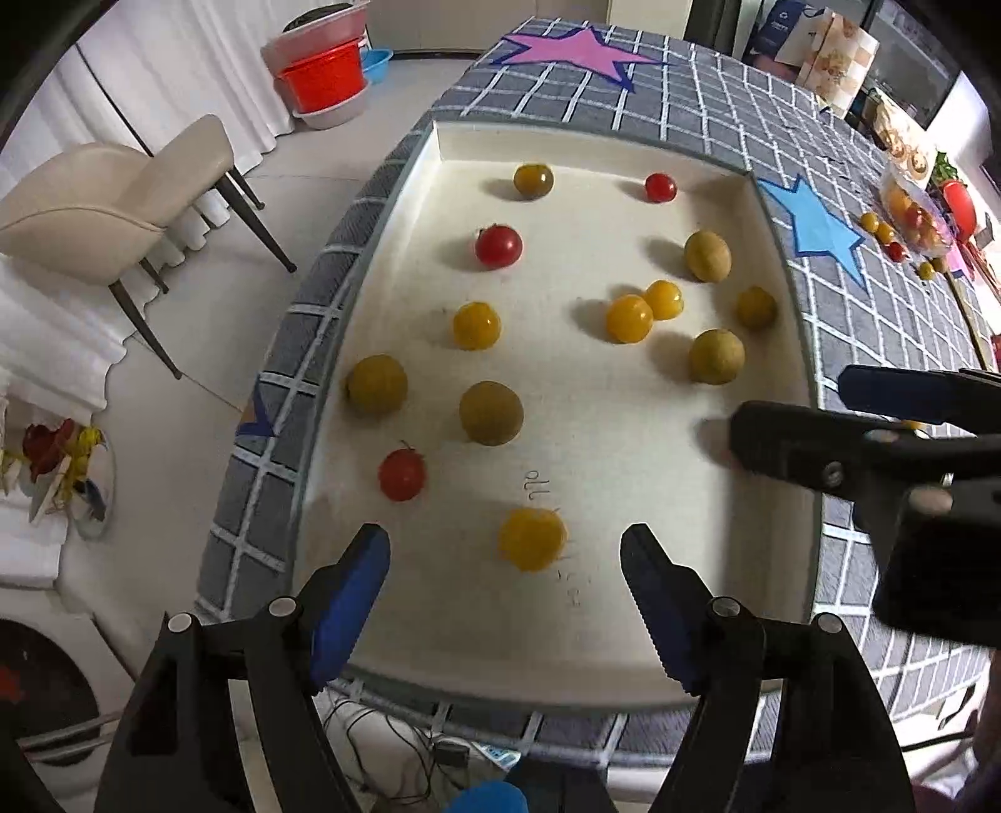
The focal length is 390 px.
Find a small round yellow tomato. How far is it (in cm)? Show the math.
Position in the image: (530, 540)
Edge pixels: (513, 565), (552, 510)
Apparent size = √((552 - 513)² + (565 - 510)²) = 67 px
Real size ≈ 2.5 cm
Depth = focal length · real size / apparent size = 390 · 2.5 / 67 = 14.6 cm
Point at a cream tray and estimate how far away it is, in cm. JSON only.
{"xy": [626, 651], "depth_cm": 13.7}
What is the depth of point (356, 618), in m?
0.081
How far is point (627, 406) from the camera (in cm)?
16.3
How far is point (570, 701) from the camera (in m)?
0.111
